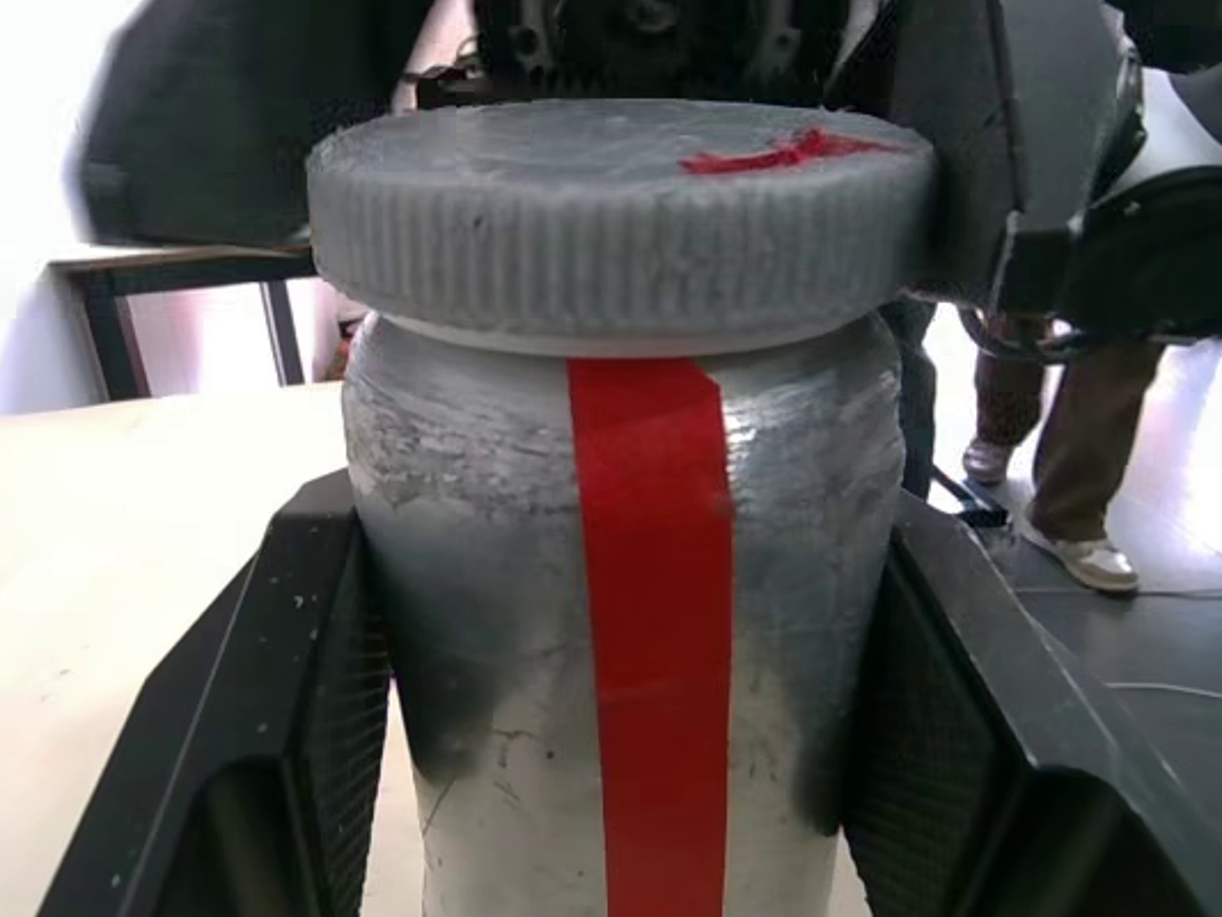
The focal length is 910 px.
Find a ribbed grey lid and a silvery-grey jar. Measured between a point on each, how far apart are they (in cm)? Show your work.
Ribbed grey lid: pixel (599, 221), depth ≈ 5.5 cm
Silvery-grey jar: pixel (649, 636), depth ≈ 6.4 cm
Gap in the image plane ≈ 2.8 cm
Depth gap = 6.4 - 5.5 = 0.9 cm
Distance = √(gap in the image plane² + depth gap²) = √(2.8² + 0.9²) = 2.9 cm
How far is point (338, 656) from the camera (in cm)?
6.8
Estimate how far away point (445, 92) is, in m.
0.12
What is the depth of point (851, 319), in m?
0.06
